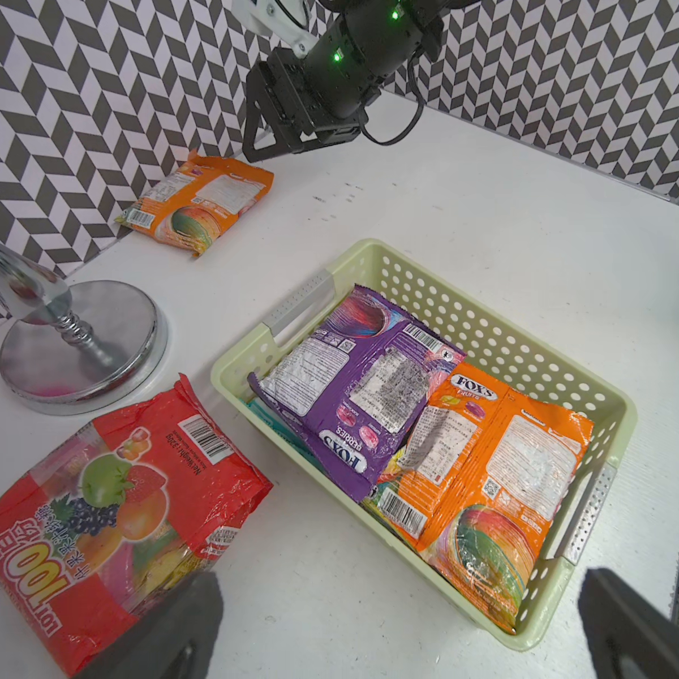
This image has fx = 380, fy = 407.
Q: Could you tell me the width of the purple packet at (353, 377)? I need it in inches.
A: 4.7
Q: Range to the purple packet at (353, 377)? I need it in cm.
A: 32.2
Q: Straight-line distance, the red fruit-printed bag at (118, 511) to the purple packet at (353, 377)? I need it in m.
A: 0.198
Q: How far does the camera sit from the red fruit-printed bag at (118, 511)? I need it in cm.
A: 27.9
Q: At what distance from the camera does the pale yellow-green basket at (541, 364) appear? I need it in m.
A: 0.355
